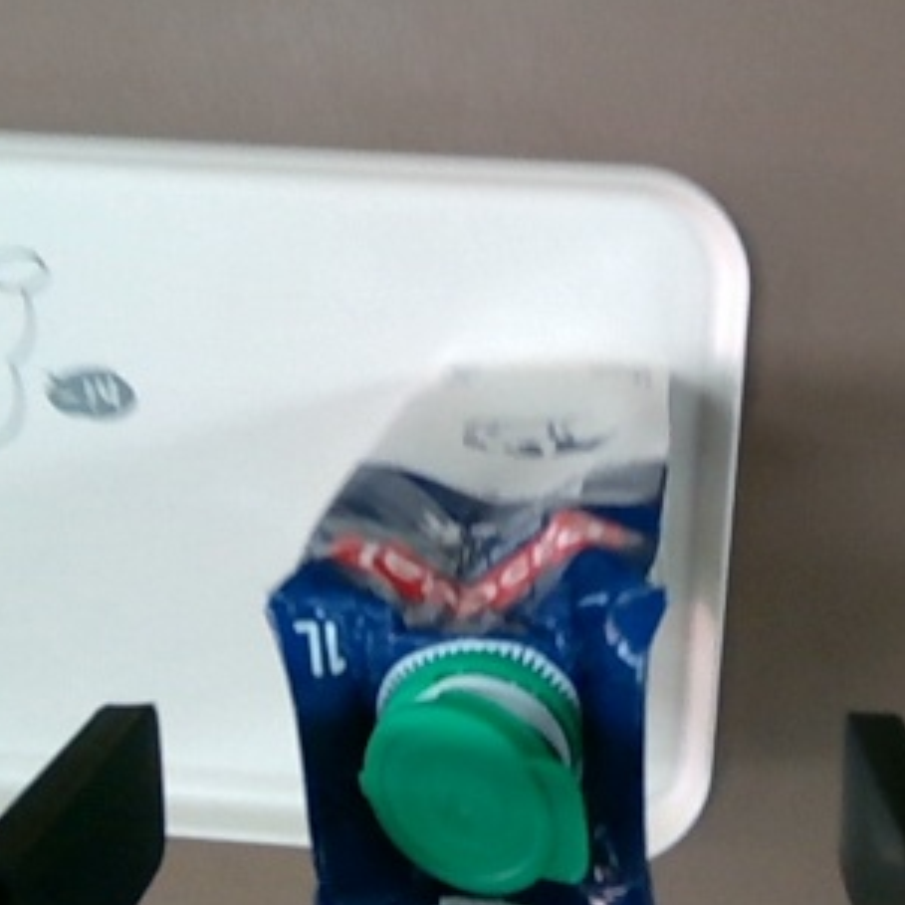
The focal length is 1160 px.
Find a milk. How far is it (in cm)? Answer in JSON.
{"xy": [479, 721], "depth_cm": 16.6}
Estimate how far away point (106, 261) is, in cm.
36.3
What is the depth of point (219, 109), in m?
0.355
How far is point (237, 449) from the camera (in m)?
0.369
